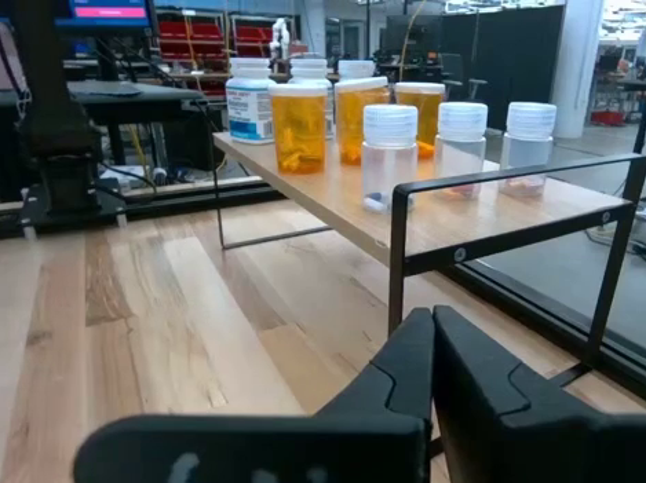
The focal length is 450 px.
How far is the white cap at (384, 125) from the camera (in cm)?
26.8
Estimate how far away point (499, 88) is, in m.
3.584
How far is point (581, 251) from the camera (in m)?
1.895
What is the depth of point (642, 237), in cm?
232.9
